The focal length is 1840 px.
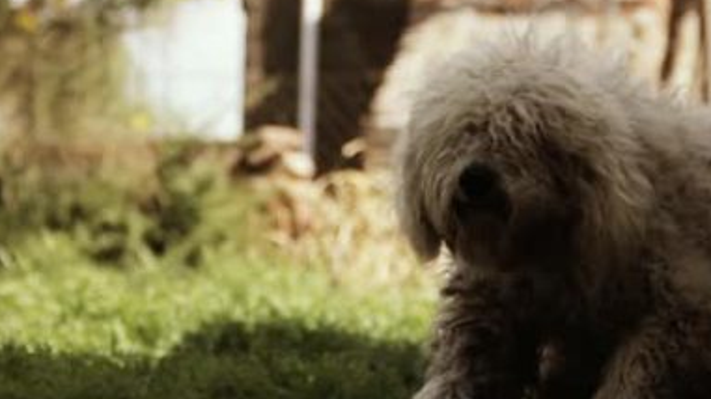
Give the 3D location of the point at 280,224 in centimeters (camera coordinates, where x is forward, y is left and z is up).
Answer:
(1103, 45, -15)

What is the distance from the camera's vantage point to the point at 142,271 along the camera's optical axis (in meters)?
9.47

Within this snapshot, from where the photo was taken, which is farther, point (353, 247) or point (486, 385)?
point (353, 247)

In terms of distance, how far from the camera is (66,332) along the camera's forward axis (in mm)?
6716

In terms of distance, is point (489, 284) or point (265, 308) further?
point (265, 308)

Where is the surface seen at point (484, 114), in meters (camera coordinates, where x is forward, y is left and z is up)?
(4.28, -0.30, 0.20)

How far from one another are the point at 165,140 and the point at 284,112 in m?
3.90

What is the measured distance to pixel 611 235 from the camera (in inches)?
169

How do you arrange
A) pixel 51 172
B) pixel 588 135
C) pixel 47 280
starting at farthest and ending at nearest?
pixel 51 172 > pixel 47 280 > pixel 588 135

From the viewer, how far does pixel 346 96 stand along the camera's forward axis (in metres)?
14.6

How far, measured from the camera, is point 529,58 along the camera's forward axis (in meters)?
4.48

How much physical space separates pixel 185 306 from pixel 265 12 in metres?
8.29

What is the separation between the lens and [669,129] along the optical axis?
4647 mm

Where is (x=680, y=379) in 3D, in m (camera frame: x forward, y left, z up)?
(4.44, -0.77, -0.43)

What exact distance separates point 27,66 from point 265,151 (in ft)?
5.02

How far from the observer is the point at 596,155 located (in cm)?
428

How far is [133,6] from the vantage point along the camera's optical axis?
37.4ft

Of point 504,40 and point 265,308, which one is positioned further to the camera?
point 265,308

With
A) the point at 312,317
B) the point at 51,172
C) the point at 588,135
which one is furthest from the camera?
the point at 51,172

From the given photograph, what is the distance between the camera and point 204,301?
782 centimetres

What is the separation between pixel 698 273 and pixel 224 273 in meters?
5.06

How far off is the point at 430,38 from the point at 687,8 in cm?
187

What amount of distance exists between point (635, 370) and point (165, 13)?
7.57 metres
